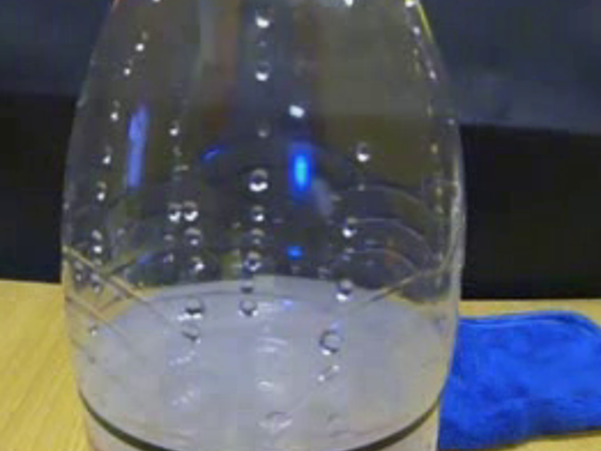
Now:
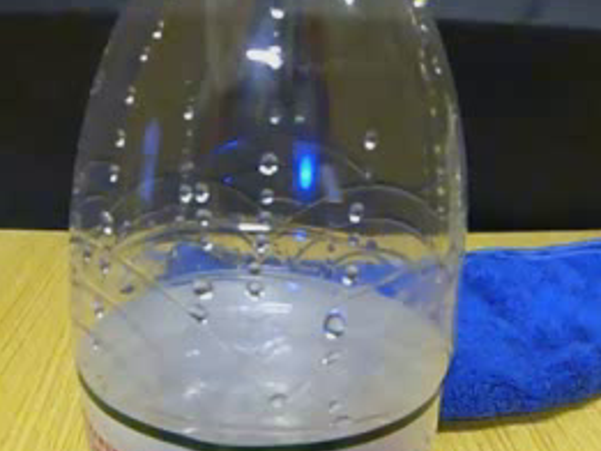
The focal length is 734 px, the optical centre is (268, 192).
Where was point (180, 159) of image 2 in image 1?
moved
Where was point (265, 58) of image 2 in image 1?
moved
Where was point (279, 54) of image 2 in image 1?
moved
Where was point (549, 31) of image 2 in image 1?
[515, 128]
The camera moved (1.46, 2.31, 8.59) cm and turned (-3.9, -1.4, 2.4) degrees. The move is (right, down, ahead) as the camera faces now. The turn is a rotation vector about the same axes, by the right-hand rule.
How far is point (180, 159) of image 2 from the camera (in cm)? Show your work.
In image 1: it moved, so can't triangulate
Estimated depth ≈ 9.3 cm
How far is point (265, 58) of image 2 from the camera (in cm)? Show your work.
In image 1: it moved, so can't triangulate
Estimated depth ≈ 9.2 cm
